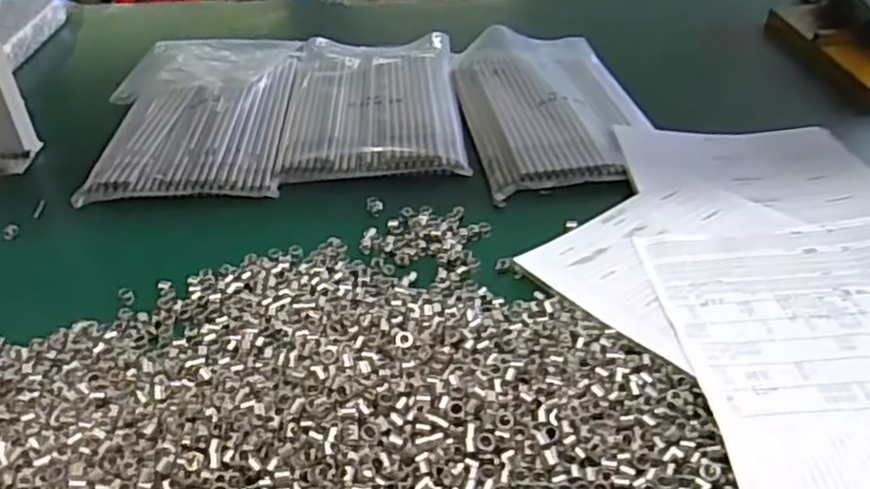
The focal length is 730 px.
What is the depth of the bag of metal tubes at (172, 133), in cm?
78.7
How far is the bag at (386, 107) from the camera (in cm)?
81.9
